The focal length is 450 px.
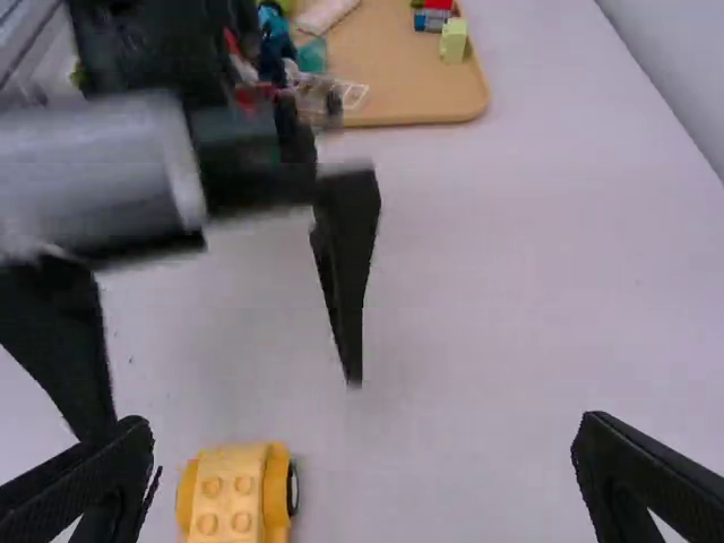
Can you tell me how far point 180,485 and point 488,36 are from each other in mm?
532

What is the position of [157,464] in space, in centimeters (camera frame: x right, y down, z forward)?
(-12.1, 11.0, 25.9)

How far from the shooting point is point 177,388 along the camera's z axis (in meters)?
0.28

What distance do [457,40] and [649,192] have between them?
0.24m

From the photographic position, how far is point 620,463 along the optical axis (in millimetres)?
78

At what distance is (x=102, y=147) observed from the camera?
93 millimetres

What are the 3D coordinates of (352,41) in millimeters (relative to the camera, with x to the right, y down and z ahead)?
(-13, -268, 501)

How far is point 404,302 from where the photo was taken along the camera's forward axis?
31.5 cm

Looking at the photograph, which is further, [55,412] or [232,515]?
[55,412]

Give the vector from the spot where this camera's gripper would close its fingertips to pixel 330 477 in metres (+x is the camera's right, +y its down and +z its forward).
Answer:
(-0.019, 0.080, 0.158)

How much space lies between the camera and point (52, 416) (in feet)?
0.91

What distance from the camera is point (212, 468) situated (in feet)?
0.73

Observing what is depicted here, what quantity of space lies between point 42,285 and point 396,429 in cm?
19.7

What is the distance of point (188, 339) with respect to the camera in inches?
11.93

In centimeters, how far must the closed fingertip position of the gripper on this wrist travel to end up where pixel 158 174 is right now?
7.4

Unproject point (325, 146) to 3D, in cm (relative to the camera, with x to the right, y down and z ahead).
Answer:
(-3.5, -12.0, 40.7)

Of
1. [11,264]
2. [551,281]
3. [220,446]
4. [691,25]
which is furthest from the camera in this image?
[691,25]

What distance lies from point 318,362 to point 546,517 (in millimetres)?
158

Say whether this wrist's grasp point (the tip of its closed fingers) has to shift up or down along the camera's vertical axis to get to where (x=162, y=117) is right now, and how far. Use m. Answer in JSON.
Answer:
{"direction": "up", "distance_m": 0.070}

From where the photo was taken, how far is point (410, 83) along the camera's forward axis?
1.493ft

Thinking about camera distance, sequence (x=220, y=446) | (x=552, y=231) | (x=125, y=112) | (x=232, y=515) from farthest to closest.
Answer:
(x=552, y=231) → (x=220, y=446) → (x=232, y=515) → (x=125, y=112)

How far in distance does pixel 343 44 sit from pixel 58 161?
0.47m

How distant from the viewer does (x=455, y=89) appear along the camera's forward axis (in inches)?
17.61

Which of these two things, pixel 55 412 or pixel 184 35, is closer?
pixel 184 35

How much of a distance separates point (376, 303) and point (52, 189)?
238 mm

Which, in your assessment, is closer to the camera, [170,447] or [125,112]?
[125,112]

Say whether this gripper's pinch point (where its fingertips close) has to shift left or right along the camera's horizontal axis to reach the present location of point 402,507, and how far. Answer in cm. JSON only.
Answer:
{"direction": "right", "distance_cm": 2.1}
